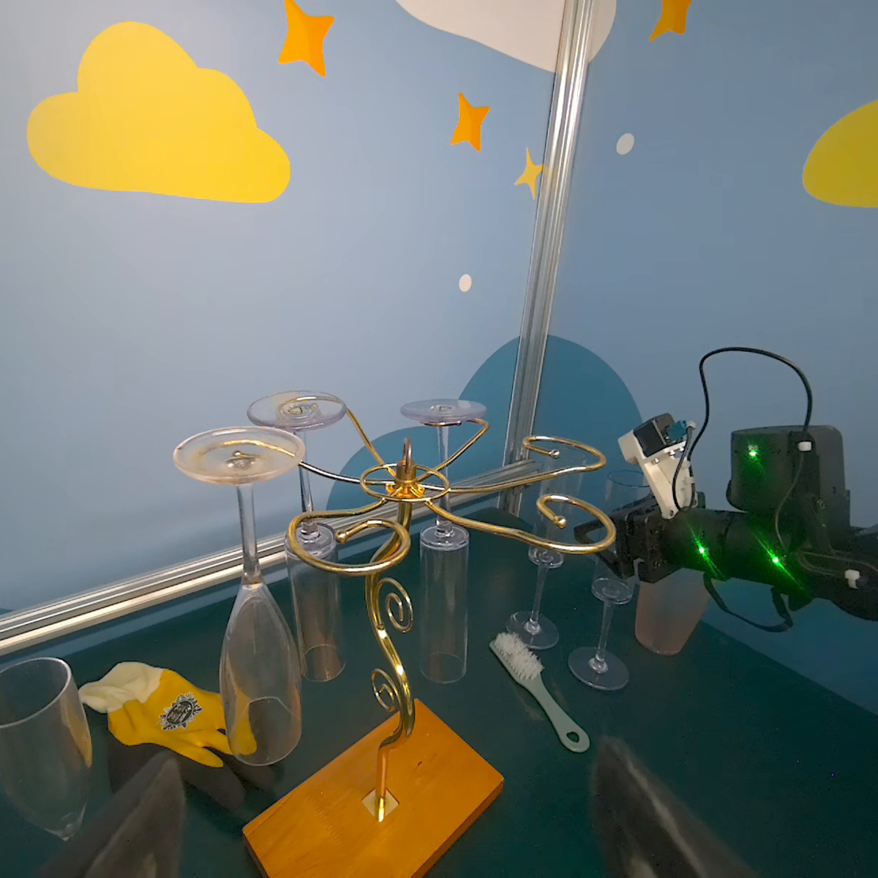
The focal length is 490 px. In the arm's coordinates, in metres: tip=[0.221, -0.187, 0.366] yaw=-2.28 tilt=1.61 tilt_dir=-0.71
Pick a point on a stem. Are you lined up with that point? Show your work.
Stem: pixel (245, 510)
Going straight down, the gripper lands: below the image
Gap right in the image ≈ -0.075 m
Gap up in the image ≈ 0.192 m
Image right, in the arm's axes = (cos(yaw), sin(yaw)) = (cos(-2.28), sin(-2.28)) = (-0.651, -0.759)
Image up, in the arm's axes = (-sin(yaw), cos(yaw)) = (0.759, -0.651)
Move = gap right · image right + gap up · image up = -0.075 · (-0.651, -0.759) + 0.192 · (0.759, -0.651) = (0.195, -0.068) m
Target = tip + move = (0.221, -0.187) + (0.195, -0.068) = (0.416, -0.255) m
Distance to move = √(0.195² + (-0.068)²) = 0.207 m
Lined up (within 0.02 m)? 0.207 ≥ 0.02, so no
